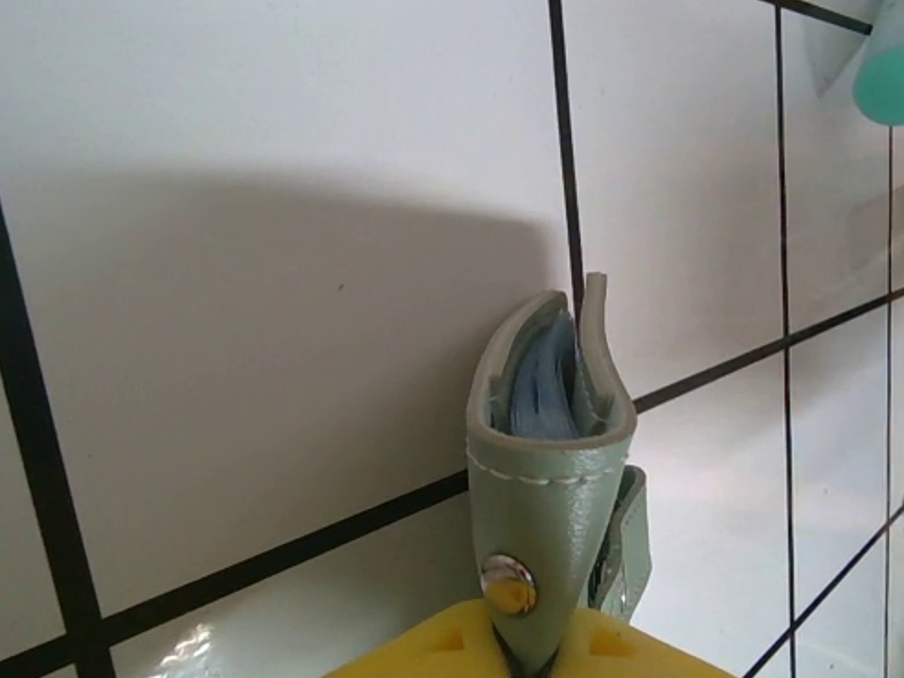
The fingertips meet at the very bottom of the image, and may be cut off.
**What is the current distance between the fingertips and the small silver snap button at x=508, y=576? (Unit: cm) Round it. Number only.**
2

